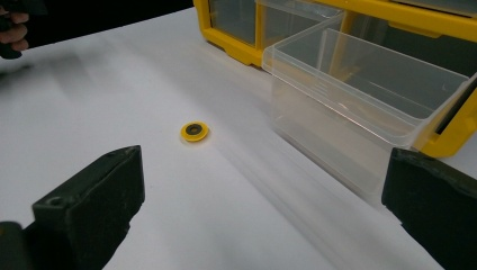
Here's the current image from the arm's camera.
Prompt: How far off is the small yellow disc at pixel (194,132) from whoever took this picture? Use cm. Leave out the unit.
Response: 26.8

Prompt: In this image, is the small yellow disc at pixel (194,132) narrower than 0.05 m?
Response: yes

